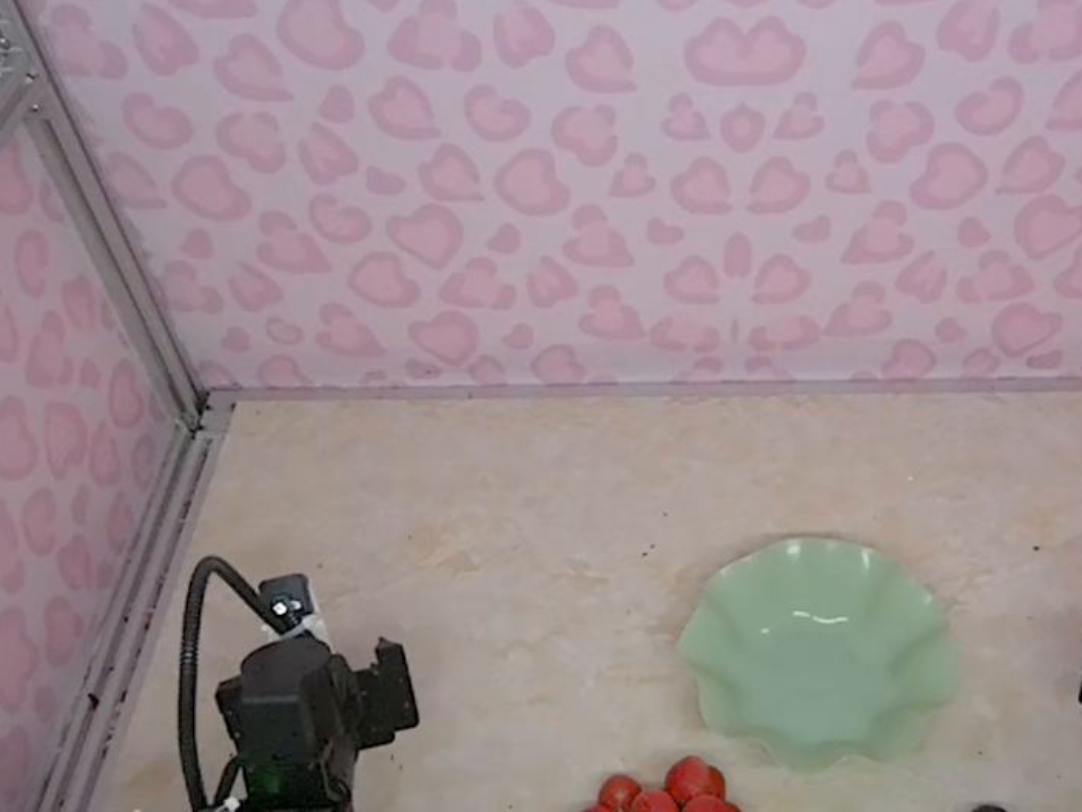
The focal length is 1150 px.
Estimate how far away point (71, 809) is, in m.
0.964
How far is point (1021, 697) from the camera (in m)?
1.003
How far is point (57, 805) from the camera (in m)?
0.981
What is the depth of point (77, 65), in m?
0.981
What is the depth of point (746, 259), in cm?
115.2
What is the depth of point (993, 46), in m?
0.983
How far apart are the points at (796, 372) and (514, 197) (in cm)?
36.3
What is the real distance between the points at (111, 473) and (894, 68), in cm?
83.9
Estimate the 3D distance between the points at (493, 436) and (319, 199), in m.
0.288
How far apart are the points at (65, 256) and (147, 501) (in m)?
0.275
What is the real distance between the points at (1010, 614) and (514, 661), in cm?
45.2
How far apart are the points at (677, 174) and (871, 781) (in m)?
0.571
